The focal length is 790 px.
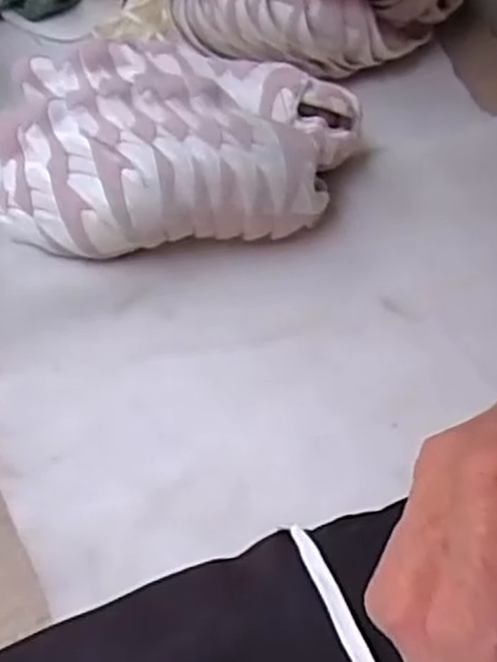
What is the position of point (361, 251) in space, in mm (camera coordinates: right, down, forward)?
(139, -97, 952)

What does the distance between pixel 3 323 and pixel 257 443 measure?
1.055ft

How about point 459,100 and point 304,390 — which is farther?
point 459,100

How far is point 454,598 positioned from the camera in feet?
0.686

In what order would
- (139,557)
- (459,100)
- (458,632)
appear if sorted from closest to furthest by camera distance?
(458,632) → (139,557) → (459,100)

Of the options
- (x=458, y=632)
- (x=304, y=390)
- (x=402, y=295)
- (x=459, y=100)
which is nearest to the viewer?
(x=458, y=632)

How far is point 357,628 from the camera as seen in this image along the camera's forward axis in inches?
12.36

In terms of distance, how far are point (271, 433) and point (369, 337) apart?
16.3cm

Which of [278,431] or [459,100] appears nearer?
[278,431]

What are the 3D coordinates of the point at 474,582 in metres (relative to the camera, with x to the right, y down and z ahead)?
(0.061, 0.067, 0.207)

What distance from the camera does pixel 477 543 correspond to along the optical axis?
207mm

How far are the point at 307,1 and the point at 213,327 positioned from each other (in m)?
0.539

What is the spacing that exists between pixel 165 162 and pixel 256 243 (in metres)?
0.147

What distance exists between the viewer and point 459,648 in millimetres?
207

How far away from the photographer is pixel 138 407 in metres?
0.835

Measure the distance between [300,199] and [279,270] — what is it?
8.7cm

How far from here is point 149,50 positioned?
1042mm

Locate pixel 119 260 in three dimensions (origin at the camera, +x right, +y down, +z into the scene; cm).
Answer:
(-14.2, -8.2, 94.5)

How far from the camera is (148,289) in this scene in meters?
0.934

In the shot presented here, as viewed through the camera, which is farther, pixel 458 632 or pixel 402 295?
pixel 402 295

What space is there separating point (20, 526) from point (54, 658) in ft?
0.986

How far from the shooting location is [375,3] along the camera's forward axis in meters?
1.140

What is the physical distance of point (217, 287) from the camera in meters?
0.929
